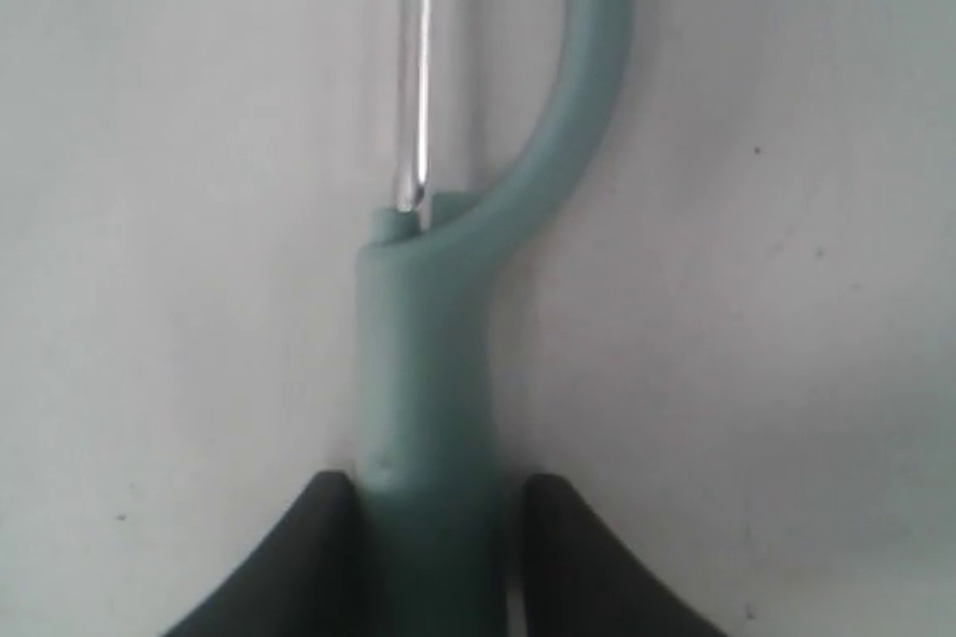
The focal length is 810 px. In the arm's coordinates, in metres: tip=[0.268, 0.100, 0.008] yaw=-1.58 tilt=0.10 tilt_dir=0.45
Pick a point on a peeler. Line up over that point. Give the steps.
Peeler: pixel (425, 374)
Going straight down, the gripper lands at: (432, 536)
Error right in the picture ≈ -0.001 m
Error up in the picture ≈ 0.029 m
Picture right, in the arm's axes = (cos(yaw), sin(yaw)) = (cos(-1.58), sin(-1.58)) = (-0.009, -1.000)
Picture up, in the arm's axes = (-sin(yaw), cos(yaw)) = (1.000, -0.009)
Move = error right × picture right + error up × picture up = -0.001 × (-0.009, -1.000) + 0.029 × (1.000, -0.009) = (0.029, 0.001) m
Target = tip + move = (0.268, 0.100) + (0.029, 0.001) = (0.297, 0.101) m
Length of the move = √(0.029² + 0.001²) = 0.029 m
Lined up already (within 0.02 m)? 0.029 ≥ 0.02, so no
